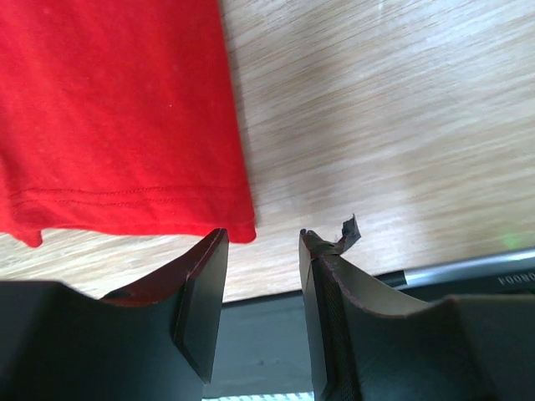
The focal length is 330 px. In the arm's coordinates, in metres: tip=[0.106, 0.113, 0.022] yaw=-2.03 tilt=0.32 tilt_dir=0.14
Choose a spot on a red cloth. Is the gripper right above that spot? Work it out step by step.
Red cloth: at (119, 138)
Going straight down, the gripper lands at: (269, 218)
Error right in the image ≈ -0.066 m
Error up in the image ≈ 0.040 m
Image right, in the arm's axes = (cos(yaw), sin(yaw)) = (cos(-2.03), sin(-2.03)) = (-0.443, -0.896)
Image up, in the arm's axes = (-sin(yaw), cos(yaw)) = (0.896, -0.443)
Move = error right · image right + error up · image up = -0.066 · (-0.443, -0.896) + 0.040 · (0.896, -0.443) = (0.065, 0.041) m
Goal = tip + move = (0.106, 0.113) + (0.065, 0.041) = (0.171, 0.154) m
Distance to move = √(0.065² + 0.041²) = 0.077 m
Lined up (within 0.02 m)? 0.077 ≥ 0.02, so no
